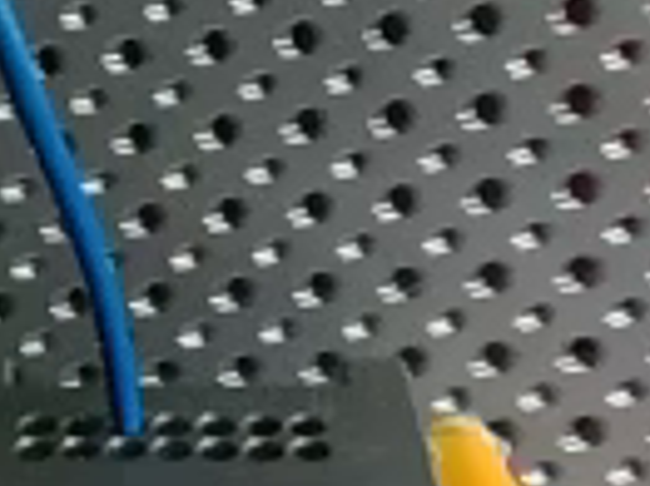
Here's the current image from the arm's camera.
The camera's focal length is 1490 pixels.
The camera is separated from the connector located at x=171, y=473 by 12.2 cm.
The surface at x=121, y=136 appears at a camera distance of 35.2 cm.
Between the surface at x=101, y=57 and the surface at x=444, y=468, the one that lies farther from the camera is the surface at x=101, y=57.
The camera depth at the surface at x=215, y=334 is 36.4 cm.
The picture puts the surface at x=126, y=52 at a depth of 34.9 cm.
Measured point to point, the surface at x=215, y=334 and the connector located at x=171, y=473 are 24.2 cm apart.
